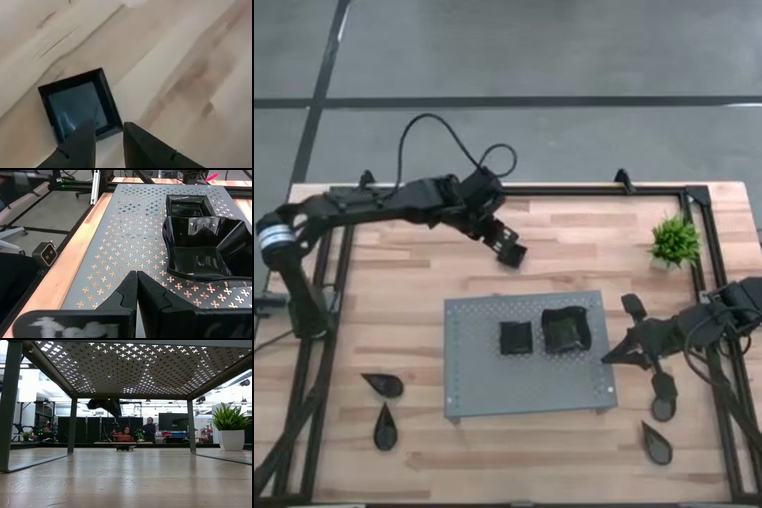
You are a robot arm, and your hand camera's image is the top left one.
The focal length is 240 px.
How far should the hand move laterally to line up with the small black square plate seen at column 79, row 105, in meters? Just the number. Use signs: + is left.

+0.021

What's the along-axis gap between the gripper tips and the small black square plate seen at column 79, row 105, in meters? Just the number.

0.109

